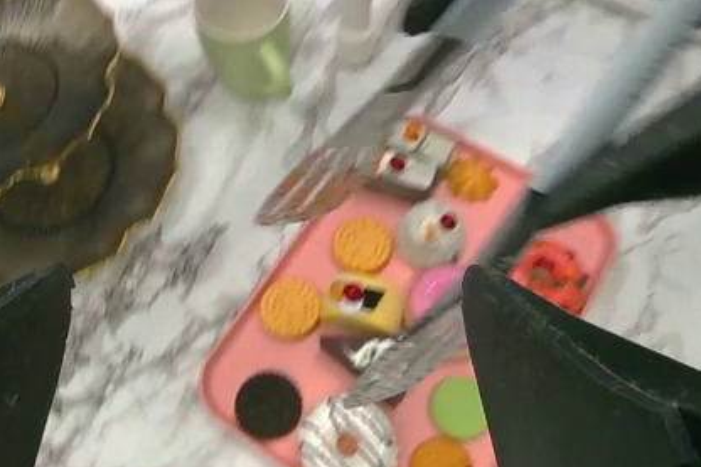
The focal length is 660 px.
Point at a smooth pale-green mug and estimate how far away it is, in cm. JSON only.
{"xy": [243, 2], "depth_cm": 56.9}
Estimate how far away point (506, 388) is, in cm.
11.9
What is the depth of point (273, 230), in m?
0.56
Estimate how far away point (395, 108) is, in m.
0.22
